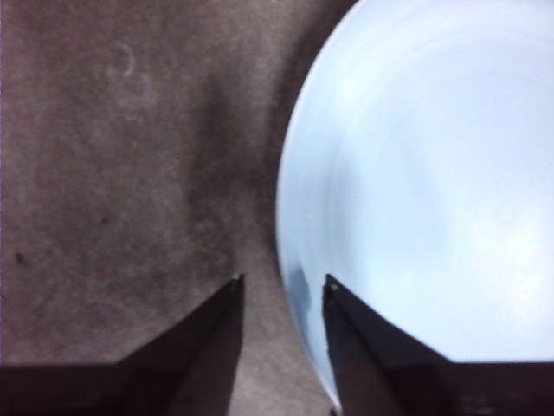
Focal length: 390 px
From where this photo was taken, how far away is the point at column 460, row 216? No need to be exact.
16 cm
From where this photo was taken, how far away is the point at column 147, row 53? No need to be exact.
14 cm
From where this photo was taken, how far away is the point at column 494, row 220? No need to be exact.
16 cm
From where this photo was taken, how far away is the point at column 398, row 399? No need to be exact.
7 cm
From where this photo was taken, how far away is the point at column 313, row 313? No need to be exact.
15 cm
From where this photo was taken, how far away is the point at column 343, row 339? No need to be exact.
10 cm
